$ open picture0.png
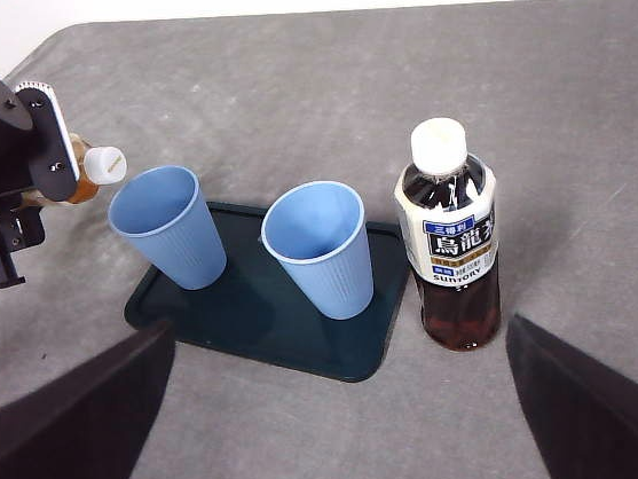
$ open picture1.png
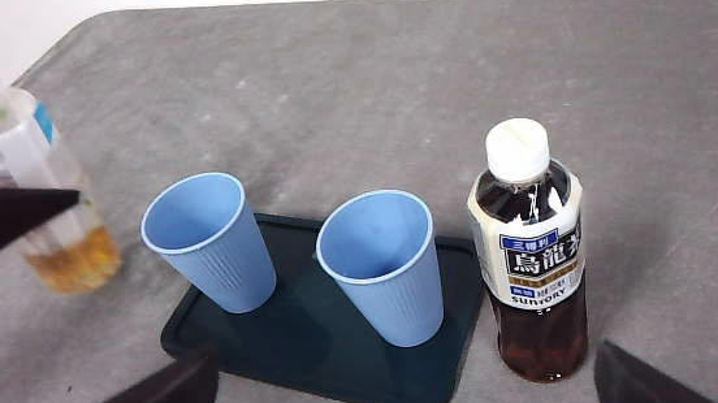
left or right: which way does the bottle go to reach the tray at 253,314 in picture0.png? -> left
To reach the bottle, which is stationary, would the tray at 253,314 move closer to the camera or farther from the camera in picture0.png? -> closer
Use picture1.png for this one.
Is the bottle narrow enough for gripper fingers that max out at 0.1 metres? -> Yes.
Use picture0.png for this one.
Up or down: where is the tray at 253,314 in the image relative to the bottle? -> down
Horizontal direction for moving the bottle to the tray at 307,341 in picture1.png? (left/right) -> left
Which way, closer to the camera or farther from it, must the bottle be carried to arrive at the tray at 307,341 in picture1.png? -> farther
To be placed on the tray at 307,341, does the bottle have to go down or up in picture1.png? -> down
